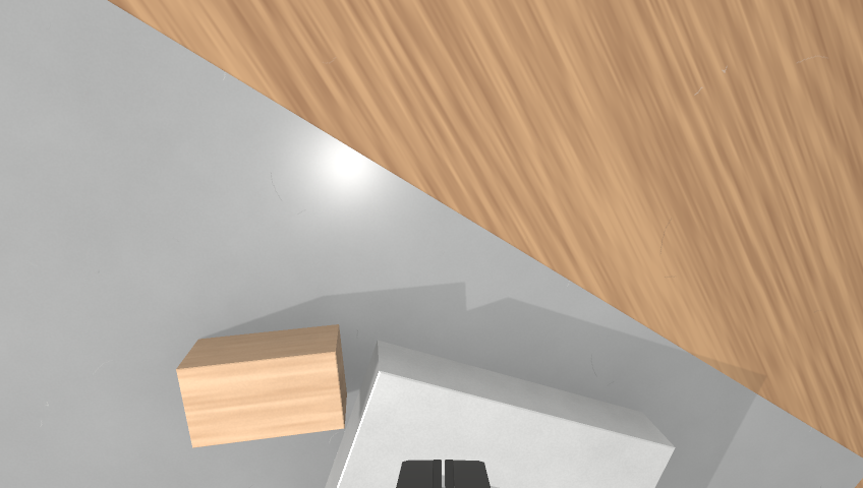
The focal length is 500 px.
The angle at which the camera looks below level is 74 deg.
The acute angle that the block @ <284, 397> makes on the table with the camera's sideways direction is 3 deg.
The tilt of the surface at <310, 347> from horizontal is 90 deg.
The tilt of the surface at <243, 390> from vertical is 90 deg.
